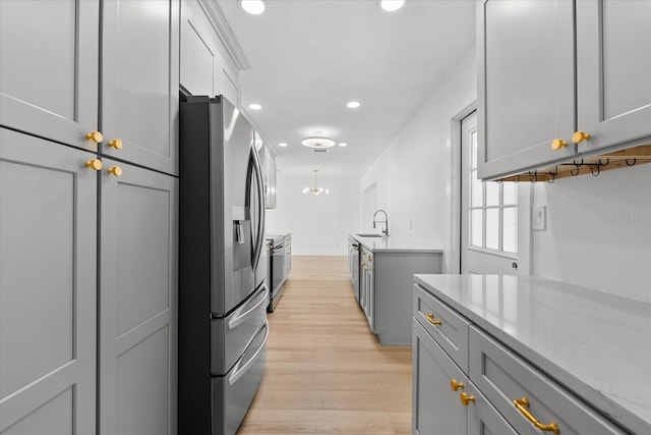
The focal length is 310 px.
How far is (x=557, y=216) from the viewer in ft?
4.81

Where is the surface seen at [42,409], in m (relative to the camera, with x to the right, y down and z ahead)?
(-0.73, 0.49, 0.79)

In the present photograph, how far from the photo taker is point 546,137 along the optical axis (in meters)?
1.10

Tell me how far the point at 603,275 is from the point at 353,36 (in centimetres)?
207

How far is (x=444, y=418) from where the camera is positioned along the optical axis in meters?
1.18

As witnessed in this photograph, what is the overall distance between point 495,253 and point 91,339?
2301 mm

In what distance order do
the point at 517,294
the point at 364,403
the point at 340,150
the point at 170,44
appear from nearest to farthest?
the point at 517,294, the point at 170,44, the point at 364,403, the point at 340,150

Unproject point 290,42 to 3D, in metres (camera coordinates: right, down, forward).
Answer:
(-0.27, -1.33, 2.36)

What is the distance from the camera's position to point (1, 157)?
2.27 ft

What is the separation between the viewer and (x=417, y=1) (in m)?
1.89

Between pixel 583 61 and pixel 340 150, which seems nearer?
pixel 583 61

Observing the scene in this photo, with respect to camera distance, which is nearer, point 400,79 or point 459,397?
point 459,397

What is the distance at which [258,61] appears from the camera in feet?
8.73

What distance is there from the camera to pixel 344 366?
8.38 feet

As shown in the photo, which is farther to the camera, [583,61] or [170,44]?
[170,44]

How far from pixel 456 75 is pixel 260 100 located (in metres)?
2.07

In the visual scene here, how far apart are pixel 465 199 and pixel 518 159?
1599 mm

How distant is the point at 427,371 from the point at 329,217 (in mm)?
9002

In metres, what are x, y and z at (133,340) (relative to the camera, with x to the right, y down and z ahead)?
(-0.71, 0.46, 1.16)

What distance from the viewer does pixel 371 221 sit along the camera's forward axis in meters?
9.01

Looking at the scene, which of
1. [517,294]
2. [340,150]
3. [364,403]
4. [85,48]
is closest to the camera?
[85,48]

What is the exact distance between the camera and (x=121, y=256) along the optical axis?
110cm

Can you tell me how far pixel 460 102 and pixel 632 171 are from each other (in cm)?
168
